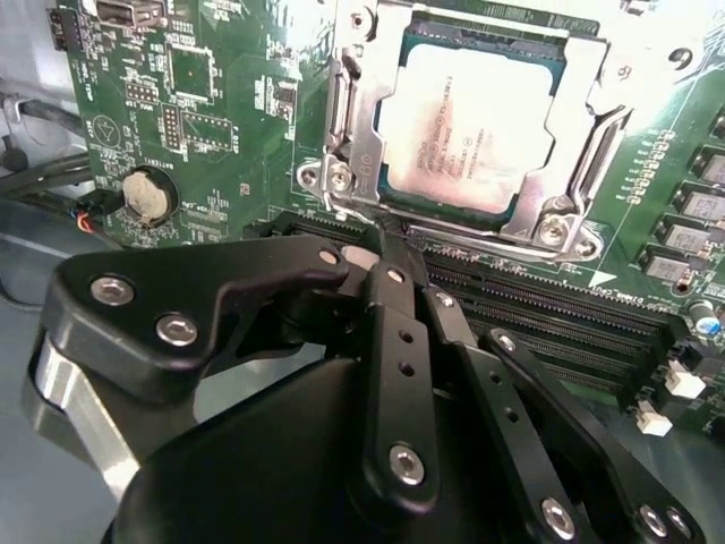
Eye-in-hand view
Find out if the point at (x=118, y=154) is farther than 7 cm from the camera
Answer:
Yes.
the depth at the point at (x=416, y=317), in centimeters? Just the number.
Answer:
12.2
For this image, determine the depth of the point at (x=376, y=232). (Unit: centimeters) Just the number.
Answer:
14.8
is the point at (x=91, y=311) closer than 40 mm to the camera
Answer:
No.
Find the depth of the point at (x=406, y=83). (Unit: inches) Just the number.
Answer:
4.9
